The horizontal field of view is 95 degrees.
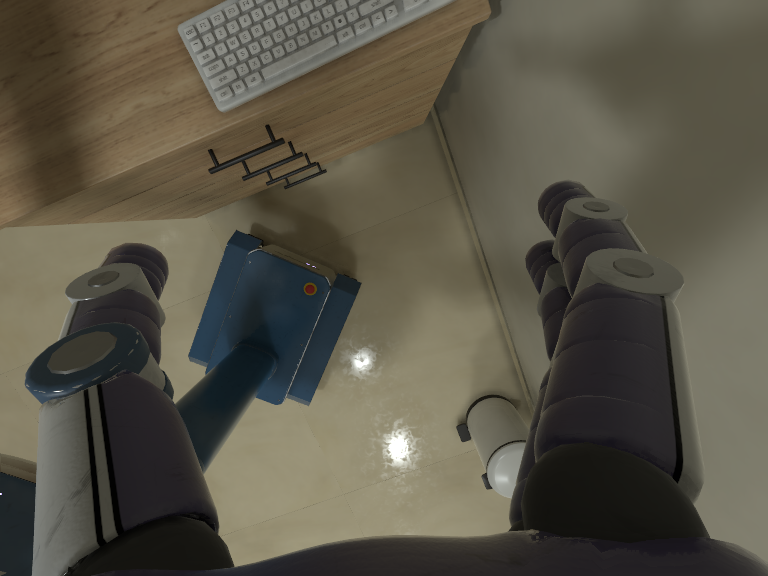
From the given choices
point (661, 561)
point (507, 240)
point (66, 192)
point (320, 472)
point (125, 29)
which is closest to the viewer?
point (661, 561)

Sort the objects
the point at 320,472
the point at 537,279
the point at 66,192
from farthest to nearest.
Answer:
the point at 320,472, the point at 66,192, the point at 537,279

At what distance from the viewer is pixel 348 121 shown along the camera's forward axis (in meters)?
0.906

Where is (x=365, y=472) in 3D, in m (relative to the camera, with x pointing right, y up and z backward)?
(-0.093, -0.928, -1.758)

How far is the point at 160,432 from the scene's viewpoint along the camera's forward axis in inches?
2.39

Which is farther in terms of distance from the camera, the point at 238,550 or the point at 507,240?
the point at 238,550

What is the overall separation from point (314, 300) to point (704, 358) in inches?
41.97

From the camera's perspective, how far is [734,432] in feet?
1.532

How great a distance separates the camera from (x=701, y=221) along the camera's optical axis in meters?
0.396

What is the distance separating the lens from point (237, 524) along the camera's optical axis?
5.971 ft

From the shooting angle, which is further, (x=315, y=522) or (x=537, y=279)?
(x=315, y=522)

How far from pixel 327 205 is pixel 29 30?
0.965m

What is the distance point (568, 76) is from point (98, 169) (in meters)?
0.792

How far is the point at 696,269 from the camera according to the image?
0.428m

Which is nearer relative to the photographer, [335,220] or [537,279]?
[537,279]

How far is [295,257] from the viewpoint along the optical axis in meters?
1.355

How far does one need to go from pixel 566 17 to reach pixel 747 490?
2.297 feet

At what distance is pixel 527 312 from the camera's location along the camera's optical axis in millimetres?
1167

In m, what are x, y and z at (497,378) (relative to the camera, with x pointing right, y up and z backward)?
(0.536, -0.428, -1.652)

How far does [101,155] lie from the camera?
24.02 inches

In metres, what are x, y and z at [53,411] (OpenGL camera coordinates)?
(-0.059, -0.022, -0.062)

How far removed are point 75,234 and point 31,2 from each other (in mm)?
1211

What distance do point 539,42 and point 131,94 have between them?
68.0 centimetres
